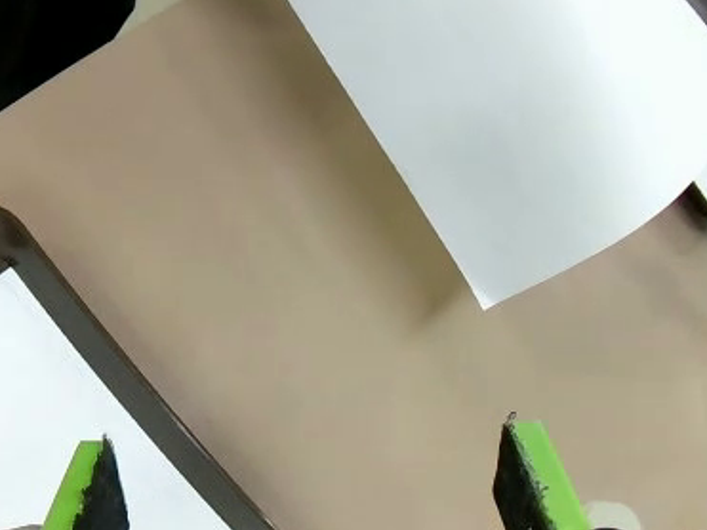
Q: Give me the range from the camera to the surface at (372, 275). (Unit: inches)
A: Somewhere near 17.7 in.
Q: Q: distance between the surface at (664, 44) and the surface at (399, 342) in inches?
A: Close to 9.6 in.
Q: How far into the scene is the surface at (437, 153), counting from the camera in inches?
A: Approximately 14.6 in.
